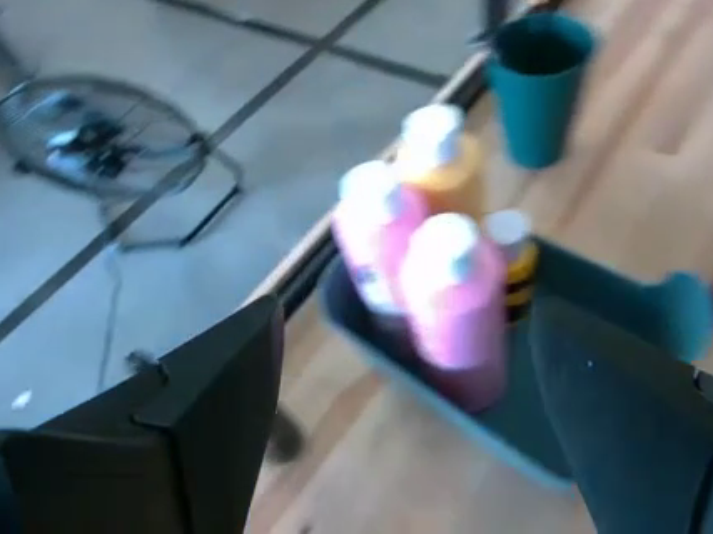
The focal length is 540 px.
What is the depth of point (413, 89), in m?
1.939
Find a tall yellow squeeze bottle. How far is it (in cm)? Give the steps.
Location: (441, 156)
Endpoints: (396, 162), (481, 162)
Size in pixels = 481 − 396 = 85 px
Physical size ≈ 4.8 cm
Distance from the camera = focal length × physical size ÷ size in pixels = 540 × 4.8 ÷ 85 = 30.5 cm
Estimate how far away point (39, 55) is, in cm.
271.8
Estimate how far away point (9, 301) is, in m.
1.706
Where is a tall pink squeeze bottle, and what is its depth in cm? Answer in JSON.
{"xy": [451, 277], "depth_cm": 24.7}
